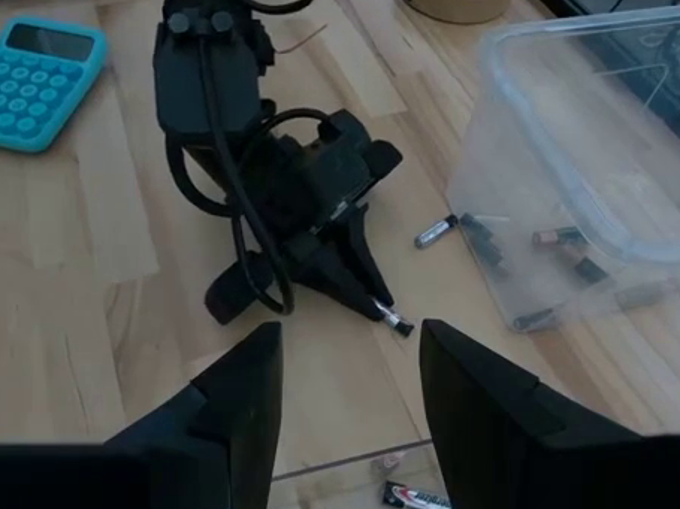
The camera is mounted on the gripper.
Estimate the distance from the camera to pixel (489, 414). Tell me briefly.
7.4 centimeters from the camera.

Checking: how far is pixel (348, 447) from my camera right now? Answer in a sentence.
That's 32.0 centimeters.

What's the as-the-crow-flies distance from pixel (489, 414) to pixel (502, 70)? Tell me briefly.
Around 28.4 centimeters.

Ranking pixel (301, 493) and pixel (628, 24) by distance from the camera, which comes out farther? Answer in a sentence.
That's pixel (628, 24).

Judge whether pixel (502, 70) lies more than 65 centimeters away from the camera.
no

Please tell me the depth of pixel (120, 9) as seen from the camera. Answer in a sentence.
Pixel (120, 9) sits about 52.6 centimeters away.

